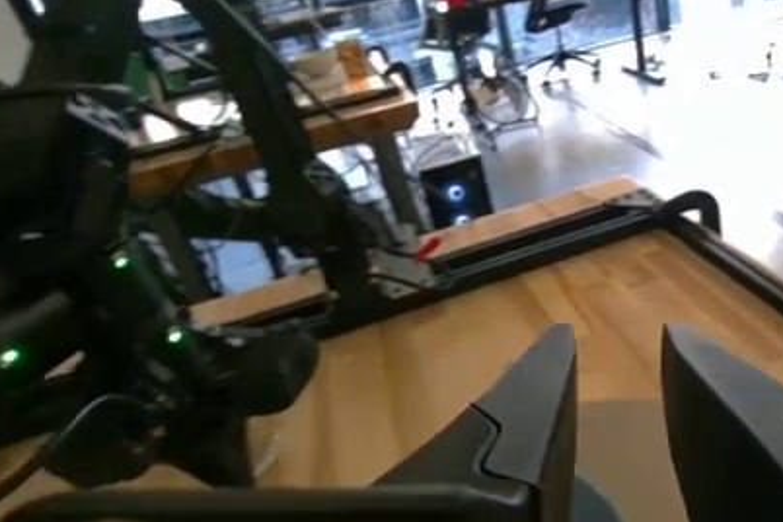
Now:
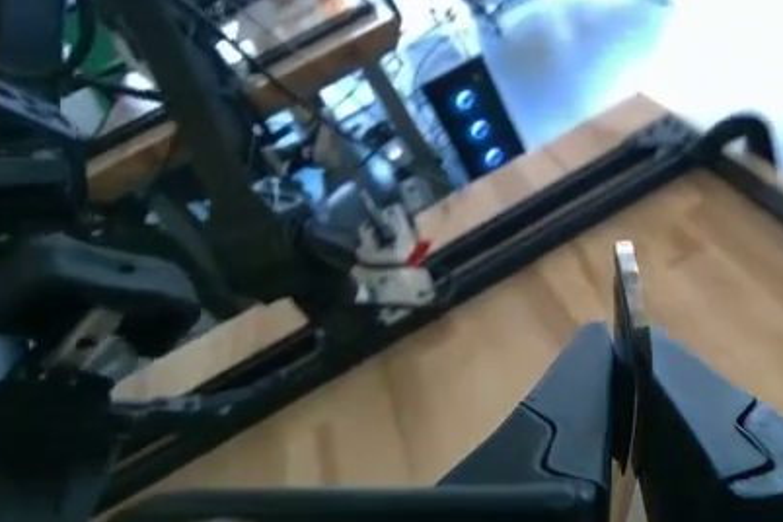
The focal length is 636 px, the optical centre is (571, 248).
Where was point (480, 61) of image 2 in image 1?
[478, 161]
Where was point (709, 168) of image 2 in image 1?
[668, 229]
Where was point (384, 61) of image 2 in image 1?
[398, 138]
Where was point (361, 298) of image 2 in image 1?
[374, 271]
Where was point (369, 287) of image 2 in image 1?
[381, 266]
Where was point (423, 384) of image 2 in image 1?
[414, 346]
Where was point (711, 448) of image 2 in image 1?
on the gripper
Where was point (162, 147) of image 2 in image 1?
[183, 167]
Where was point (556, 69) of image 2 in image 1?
[540, 186]
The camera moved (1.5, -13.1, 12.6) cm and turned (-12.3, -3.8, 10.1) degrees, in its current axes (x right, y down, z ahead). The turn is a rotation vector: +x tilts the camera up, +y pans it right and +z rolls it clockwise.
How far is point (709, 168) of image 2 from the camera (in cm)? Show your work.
Match in image 1: (668, 229)
Lens distortion: small
Corrected for the turn = (668, 229) rotated by (12.3, 3.8, -10.1) degrees = (698, 67)
Shift in y = 67 - 168 = -101 px
Pixels from centre = 67 - 248 = -181 px
Depth = (focal length × move down - pixels from centre × move ahead) / shift = (636 × (-13.1) - (-181) × 12.6) / (-101) = (-8331.6 - (-2280.6)) / (-101) = -6051 / (-101) = 59.9 cm
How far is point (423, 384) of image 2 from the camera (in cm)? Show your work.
Match in image 1: (414, 346)
Lens distortion: small
Corrected for the turn = (414, 346) rotated by (12.3, 3.8, -10.1) degrees = (467, 231)
Shift in y = 231 - 384 = -153 px
Pixels from centre = 231 - 248 = -17 px
Depth = (focal length × move down - pixels from centre × move ahead) / shift = (636 × (-13.1) - (-17) × 12.6) / (-153) = (-8331.6 - (-214.2)) / (-153) = -8117.4 / (-153) = 53.1 cm
